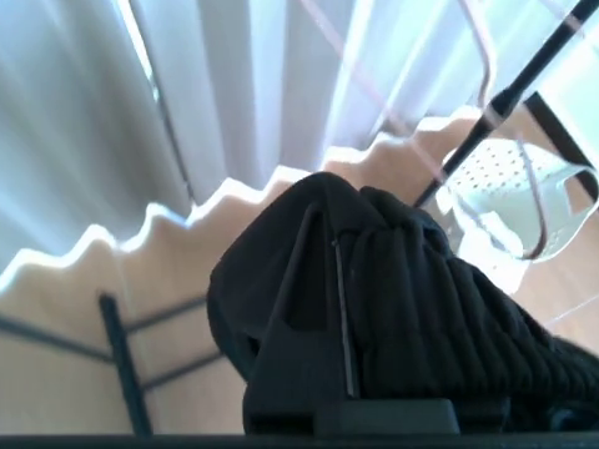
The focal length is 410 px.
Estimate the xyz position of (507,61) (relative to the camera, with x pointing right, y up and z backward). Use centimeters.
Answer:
(67.3, 52.9, -129.2)

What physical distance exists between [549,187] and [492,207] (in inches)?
8.53

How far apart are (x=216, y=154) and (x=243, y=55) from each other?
1.168 feet

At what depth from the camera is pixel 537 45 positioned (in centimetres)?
127.3

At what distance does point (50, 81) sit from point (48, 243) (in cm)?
56.8

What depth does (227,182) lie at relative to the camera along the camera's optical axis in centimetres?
131.7

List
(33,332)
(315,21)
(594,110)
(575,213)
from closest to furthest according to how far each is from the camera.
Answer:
(33,332)
(315,21)
(575,213)
(594,110)

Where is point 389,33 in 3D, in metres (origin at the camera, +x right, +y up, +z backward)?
(0.217, 0.461, -0.972)

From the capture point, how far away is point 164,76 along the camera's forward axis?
2.472 ft

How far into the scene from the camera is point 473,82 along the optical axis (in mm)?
1343

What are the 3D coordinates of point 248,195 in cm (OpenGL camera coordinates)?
(-16.8, 10.0, -138.7)

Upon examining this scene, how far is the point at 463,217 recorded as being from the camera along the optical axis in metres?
1.06

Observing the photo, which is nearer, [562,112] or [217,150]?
[217,150]

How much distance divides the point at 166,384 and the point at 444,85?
1.21 meters

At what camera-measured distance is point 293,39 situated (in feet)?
2.92

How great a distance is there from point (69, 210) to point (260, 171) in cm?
51.0

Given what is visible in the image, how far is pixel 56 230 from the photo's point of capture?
1.09 m

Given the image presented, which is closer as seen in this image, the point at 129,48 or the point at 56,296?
the point at 129,48

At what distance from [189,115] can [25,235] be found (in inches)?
20.95

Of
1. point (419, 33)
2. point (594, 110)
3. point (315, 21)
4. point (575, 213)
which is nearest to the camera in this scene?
point (315, 21)

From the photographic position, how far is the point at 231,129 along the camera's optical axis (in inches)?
41.26

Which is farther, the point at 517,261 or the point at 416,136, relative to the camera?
the point at 416,136

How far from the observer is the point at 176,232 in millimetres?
1310
